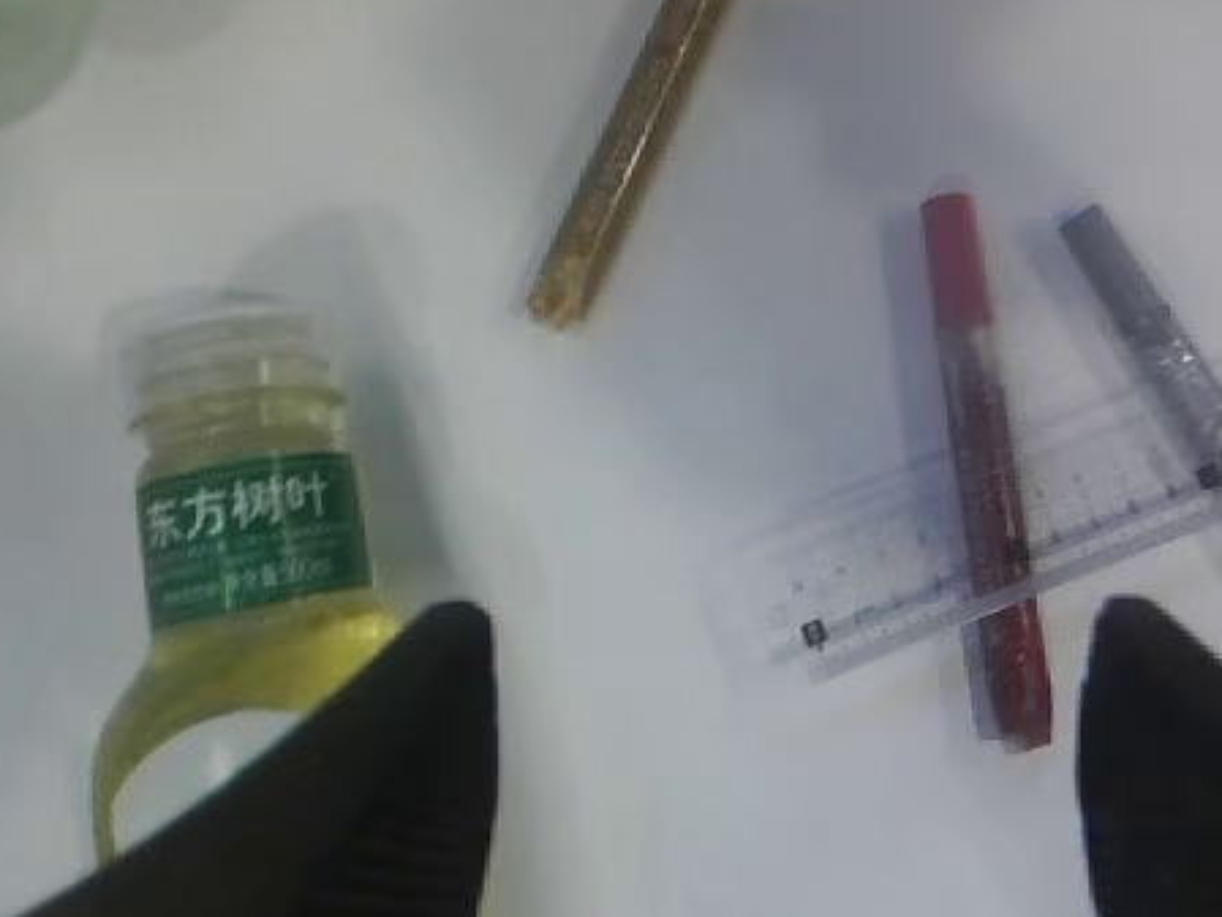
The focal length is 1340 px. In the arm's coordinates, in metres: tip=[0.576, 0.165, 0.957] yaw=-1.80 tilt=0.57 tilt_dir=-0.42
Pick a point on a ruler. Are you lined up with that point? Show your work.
Ruler: pixel (858, 575)
Spot straight below the gripper: (677, 633)
Error right in the picture: about 0.042 m
Error up in the picture: about 0.013 m
Picture right, in the arm's axes = (cos(yaw), sin(yaw)) = (cos(-1.80), sin(-1.80)) = (-0.227, -0.974)
Picture up, in the arm's axes = (-sin(yaw), cos(yaw)) = (0.974, -0.227)
Move = error right * picture right + error up * picture up = 0.042 * (-0.227, -0.974) + 0.013 * (0.974, -0.227) = (0.003, -0.044) m
New position = tip + move = (0.576, 0.165) + (0.003, -0.044) = (0.579, 0.121) m
Distance to move = sqrt(0.003^2 + (-0.044)^2) = 0.044 m
Lined up (within 0.02 m)? 0.044 >= 0.02, so no
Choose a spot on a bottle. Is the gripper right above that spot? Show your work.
Bottle: pixel (265, 608)
Spot straight below the gripper: (677, 633)
Error right in the picture: about -0.078 m
Error up in the picture: about 0.006 m
Picture right, in the arm's axes = (cos(yaw), sin(yaw)) = (cos(-1.80), sin(-1.80)) = (-0.227, -0.974)
Picture up, in the arm's axes = (-sin(yaw), cos(yaw)) = (0.974, -0.227)
Move = error right * picture right + error up * picture up = -0.078 * (-0.227, -0.974) + 0.006 * (0.974, -0.227) = (0.024, 0.075) m
New position = tip + move = (0.576, 0.165) + (0.024, 0.075) = (0.600, 0.240) m
Distance to move = sqrt(0.024^2 + 0.075^2) = 0.079 m
Lined up (within 0.02 m)? 0.079 >= 0.02, so no
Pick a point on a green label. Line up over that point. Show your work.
Green label: pixel (240, 534)
Spot straight below the gripper: (677, 633)
Error right in the picture: about -0.084 m
Error up in the picture: about 0.020 m
Picture right, in the arm's axes = (cos(yaw), sin(yaw)) = (cos(-1.80), sin(-1.80)) = (-0.227, -0.974)
Picture up, in the arm's axes = (-sin(yaw), cos(yaw)) = (0.974, -0.227)
Move = error right * picture right + error up * picture up = -0.084 * (-0.227, -0.974) + 0.020 * (0.974, -0.227) = (0.039, 0.077) m
New position = tip + move = (0.576, 0.165) + (0.039, 0.077) = (0.615, 0.242) m
Distance to move = sqrt(0.039^2 + 0.077^2) = 0.086 m
Lined up to begin with (within 0.02 m)? 0.086 >= 0.02, so no
